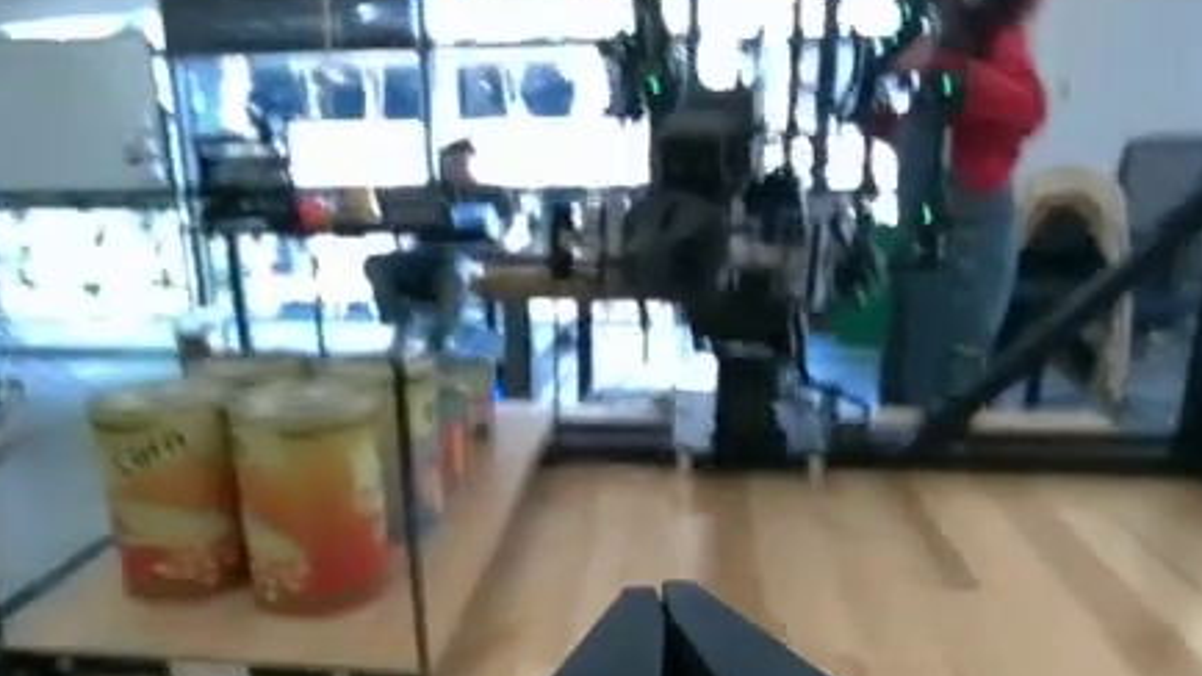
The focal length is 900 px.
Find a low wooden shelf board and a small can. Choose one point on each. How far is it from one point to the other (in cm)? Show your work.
Low wooden shelf board: at (81, 621), depth ≈ 41.9 cm
Small can: at (156, 425), depth ≈ 40.8 cm
Offset in the image plane ≈ 10.0 cm
Depth offset = 41.9 − 40.8 = 1.1 cm
Distance = √(offset in the image plane² + depth offset²) = √(10.0² + 1.1²) = 10.1 cm
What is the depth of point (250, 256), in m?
3.674
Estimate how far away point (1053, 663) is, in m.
0.463
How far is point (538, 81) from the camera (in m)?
3.642
